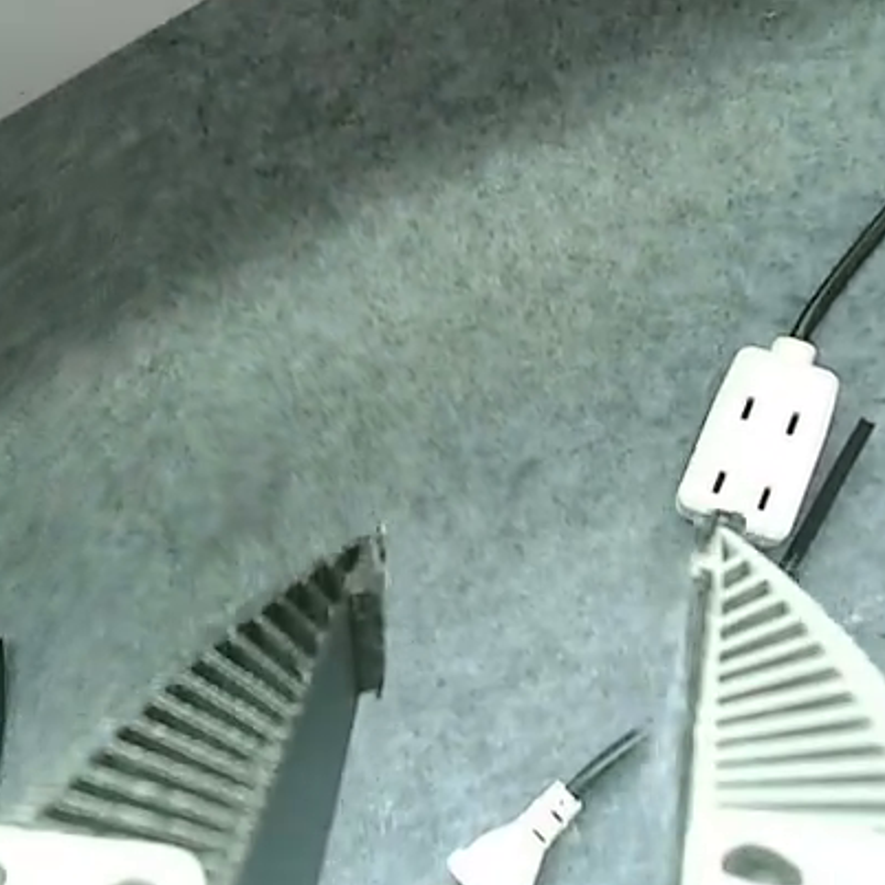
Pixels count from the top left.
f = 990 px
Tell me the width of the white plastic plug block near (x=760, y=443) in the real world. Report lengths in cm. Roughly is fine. 3cm.
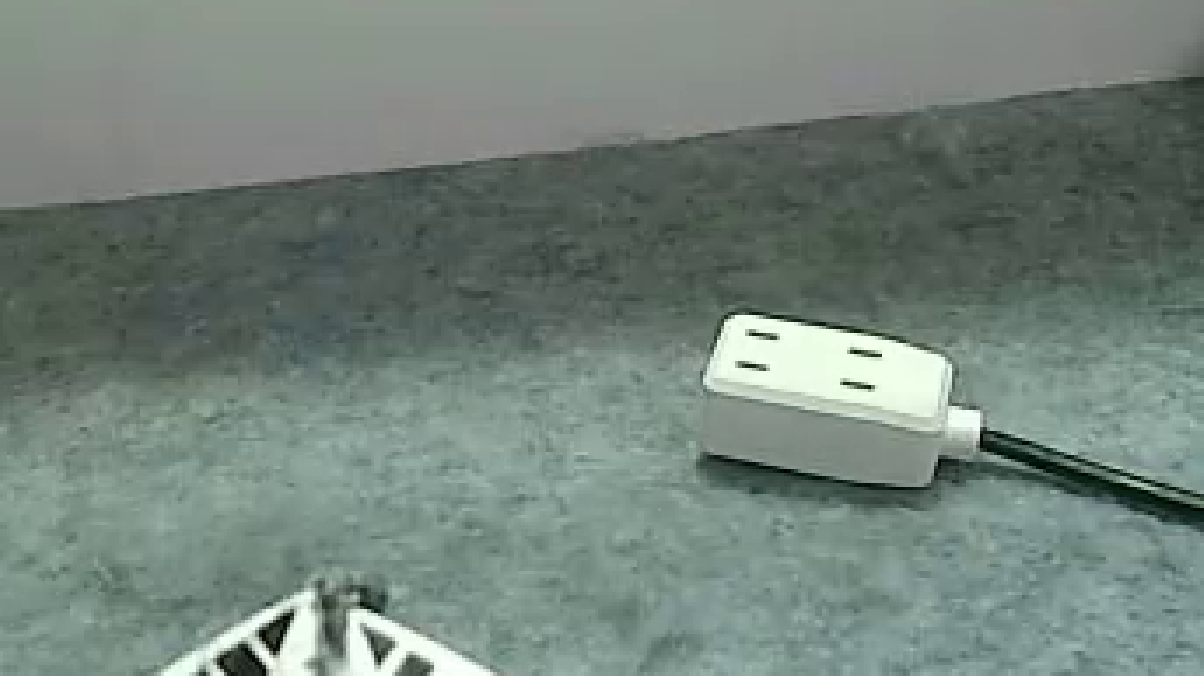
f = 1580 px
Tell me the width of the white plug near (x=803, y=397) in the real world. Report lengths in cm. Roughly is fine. 3cm.
